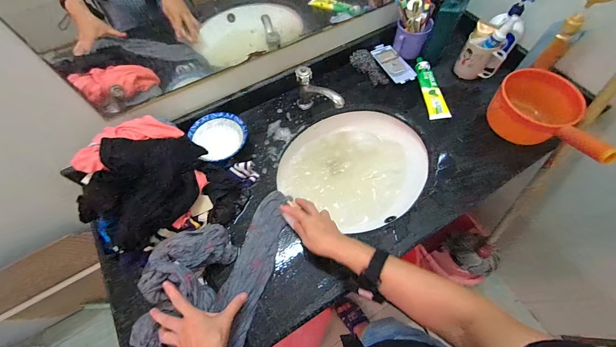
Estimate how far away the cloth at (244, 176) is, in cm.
62.5
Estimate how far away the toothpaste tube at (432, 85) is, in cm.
73.9
